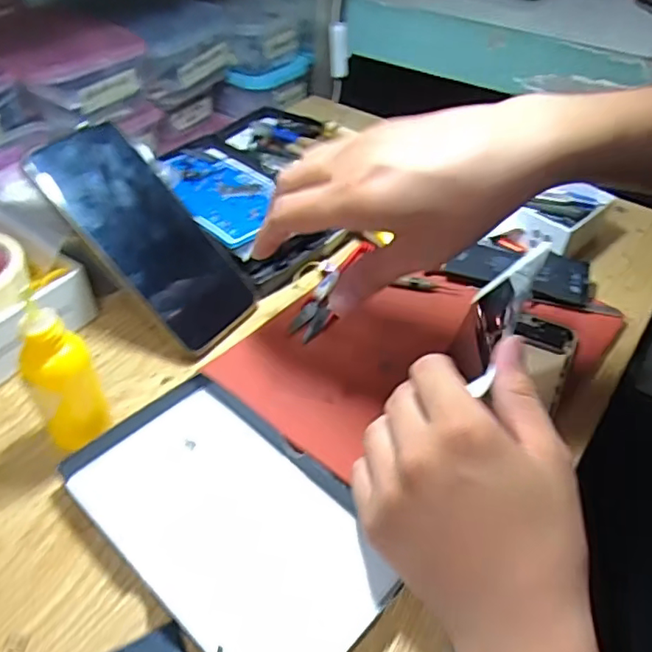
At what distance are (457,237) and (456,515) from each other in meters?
0.14

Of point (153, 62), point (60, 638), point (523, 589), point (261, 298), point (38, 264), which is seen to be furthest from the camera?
point (153, 62)

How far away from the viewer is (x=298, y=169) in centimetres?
32.4

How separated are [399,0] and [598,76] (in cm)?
32.0

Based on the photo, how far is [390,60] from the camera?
755mm

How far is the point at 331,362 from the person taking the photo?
1.275 feet

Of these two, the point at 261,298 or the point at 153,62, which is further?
the point at 153,62

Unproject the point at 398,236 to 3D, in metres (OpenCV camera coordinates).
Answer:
(0.038, -0.046, 0.300)

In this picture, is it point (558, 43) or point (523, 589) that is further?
point (558, 43)

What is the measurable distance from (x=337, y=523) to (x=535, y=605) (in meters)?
0.11

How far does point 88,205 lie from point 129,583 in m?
0.23

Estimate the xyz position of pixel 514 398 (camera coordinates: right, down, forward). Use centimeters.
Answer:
(9.0, 3.5, 27.4)

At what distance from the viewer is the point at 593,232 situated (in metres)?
0.51

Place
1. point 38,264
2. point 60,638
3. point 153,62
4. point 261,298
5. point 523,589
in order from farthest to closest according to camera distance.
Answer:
point 153,62 > point 261,298 > point 38,264 > point 60,638 > point 523,589

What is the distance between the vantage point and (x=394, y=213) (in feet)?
0.95

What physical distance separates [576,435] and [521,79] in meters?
0.49

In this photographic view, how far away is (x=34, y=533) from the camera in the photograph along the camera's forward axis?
301 mm

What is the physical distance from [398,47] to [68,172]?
50.1 cm

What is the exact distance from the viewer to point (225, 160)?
0.55m

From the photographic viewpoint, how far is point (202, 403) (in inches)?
14.23

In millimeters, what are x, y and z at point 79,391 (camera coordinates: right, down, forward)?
(-135, 36, 315)

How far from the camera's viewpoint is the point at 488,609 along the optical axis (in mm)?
227

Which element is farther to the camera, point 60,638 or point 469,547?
point 60,638
